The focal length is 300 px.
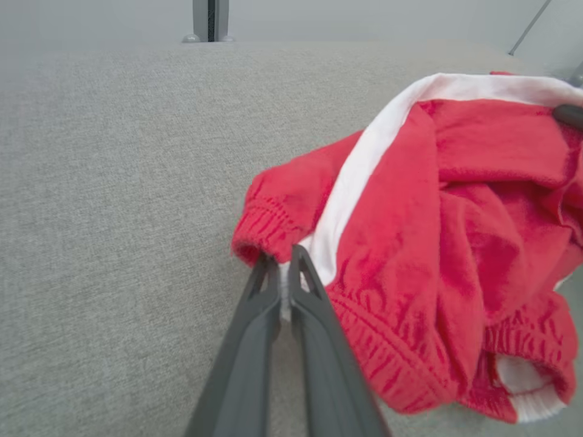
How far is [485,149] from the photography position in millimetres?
184

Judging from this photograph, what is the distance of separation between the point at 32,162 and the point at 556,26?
139.0 centimetres

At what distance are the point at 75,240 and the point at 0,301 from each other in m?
0.039

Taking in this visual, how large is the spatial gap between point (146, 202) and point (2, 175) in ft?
0.270

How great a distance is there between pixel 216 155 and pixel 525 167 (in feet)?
0.622

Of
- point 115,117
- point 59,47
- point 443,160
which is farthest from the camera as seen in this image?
point 59,47

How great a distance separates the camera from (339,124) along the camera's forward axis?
24.9 centimetres

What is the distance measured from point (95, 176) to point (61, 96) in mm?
96

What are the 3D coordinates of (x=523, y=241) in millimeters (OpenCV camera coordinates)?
(128, 13, 159)

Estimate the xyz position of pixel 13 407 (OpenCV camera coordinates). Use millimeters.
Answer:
(-105, 71, 102)

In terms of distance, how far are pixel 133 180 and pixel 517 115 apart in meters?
0.256

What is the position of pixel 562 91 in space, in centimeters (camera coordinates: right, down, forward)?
(18.8, -8.8, 20.0)

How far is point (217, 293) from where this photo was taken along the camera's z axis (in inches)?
5.62

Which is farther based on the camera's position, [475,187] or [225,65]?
[225,65]

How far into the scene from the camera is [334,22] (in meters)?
0.694

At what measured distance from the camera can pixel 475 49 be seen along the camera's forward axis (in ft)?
1.665

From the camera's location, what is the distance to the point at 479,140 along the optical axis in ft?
0.618

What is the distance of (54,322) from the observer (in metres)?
0.121

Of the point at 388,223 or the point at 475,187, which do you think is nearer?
the point at 388,223

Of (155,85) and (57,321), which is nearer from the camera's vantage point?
(57,321)

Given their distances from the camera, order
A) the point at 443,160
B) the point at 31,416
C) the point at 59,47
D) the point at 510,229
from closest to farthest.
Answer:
1. the point at 31,416
2. the point at 510,229
3. the point at 443,160
4. the point at 59,47

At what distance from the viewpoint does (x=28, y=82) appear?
0.220 meters

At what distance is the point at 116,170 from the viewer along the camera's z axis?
17.5cm
